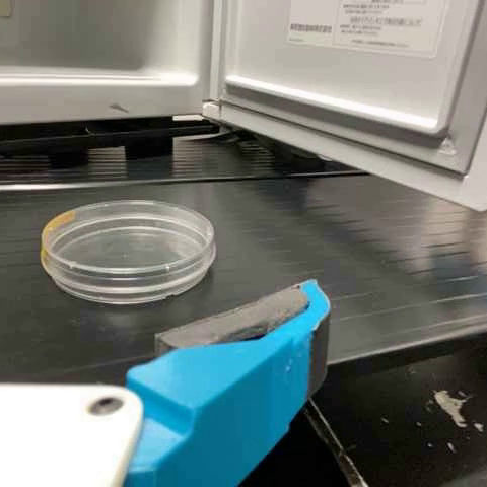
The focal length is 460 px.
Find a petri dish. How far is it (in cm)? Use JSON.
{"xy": [115, 253], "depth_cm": 27.6}
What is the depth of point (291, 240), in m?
0.32
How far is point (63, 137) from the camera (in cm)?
41.6
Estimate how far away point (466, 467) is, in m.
0.36
